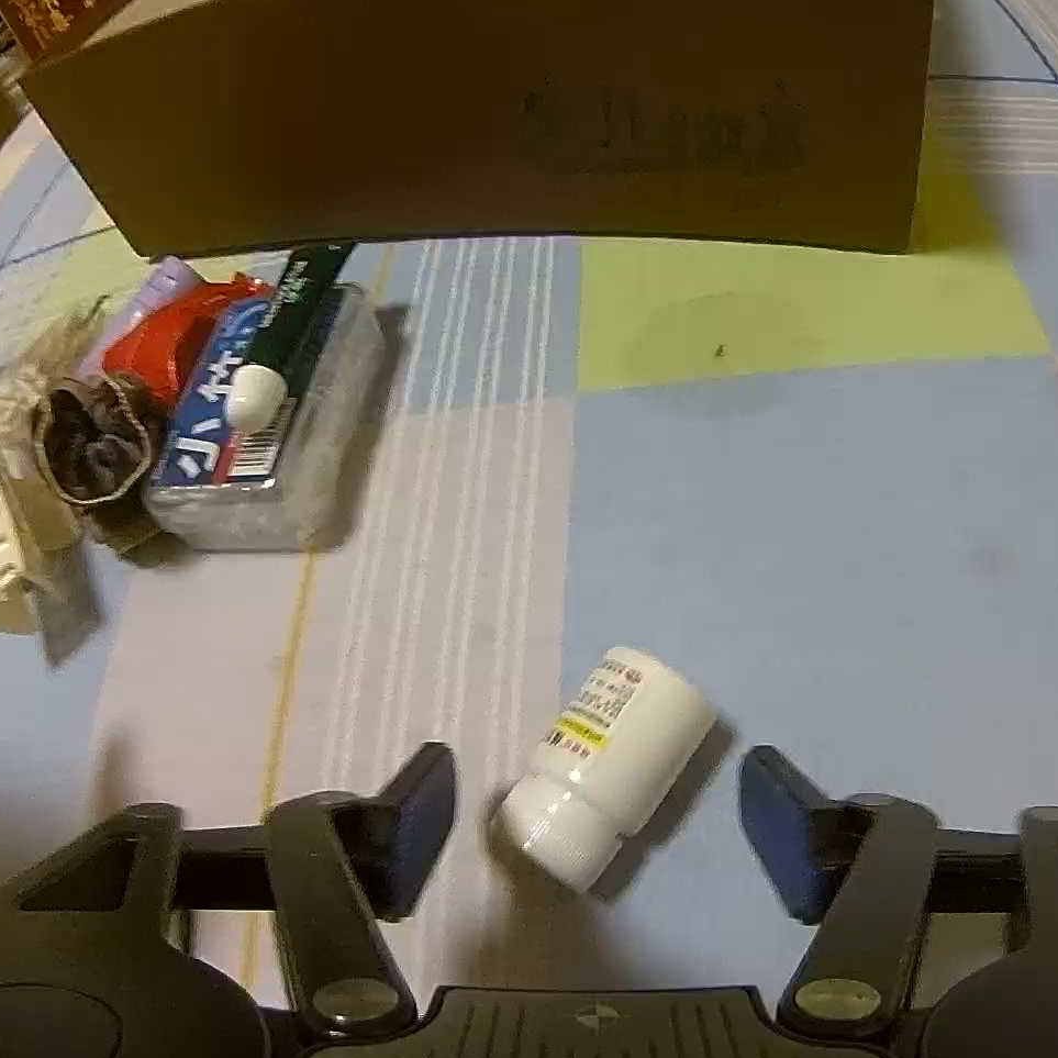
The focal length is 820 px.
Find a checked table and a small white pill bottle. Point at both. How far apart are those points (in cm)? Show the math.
Checked table: pixel (815, 487), depth ≈ 20.9 cm
Small white pill bottle: pixel (608, 766), depth ≈ 15.5 cm
Offset across the image ≈ 8.1 cm
Depth offset = 20.9 − 15.5 = 5.4 cm
Total distance = √(offset across the image² + depth offset²) = √(8.1² + 5.4²) = 9.7 cm
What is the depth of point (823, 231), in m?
0.25
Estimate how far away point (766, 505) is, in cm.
20.9
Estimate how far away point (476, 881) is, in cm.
17.5
